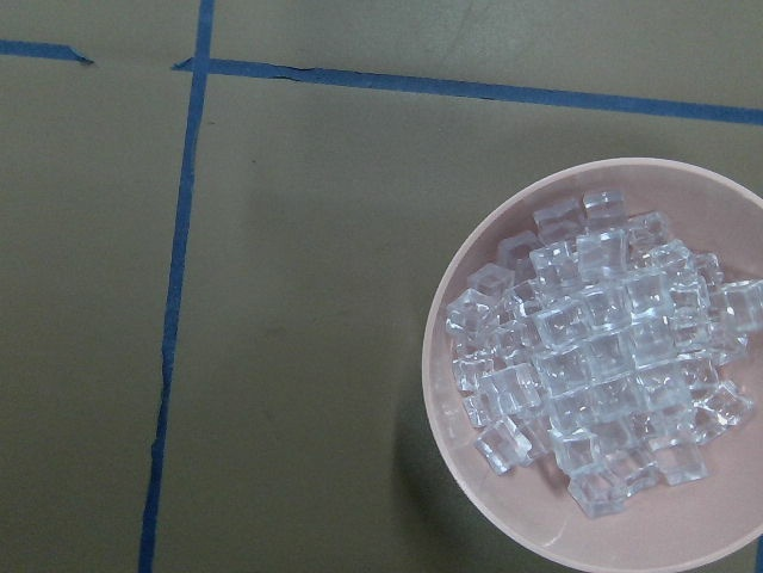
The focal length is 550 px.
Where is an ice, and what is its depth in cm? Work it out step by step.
Pixel: (560, 221)
Opposite edges: (538, 227), (583, 215)
Size in the image = √((583 − 538)² + (227 − 215)²) = 47 px
Real size ≈ 2.4 cm
Depth = focal length × real size ÷ size in the image = 550 × 2.4 ÷ 47 = 28.1 cm
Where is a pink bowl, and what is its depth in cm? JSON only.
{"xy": [680, 528], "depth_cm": 28.8}
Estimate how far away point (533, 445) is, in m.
0.318
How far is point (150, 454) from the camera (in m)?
0.372
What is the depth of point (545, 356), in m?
0.308
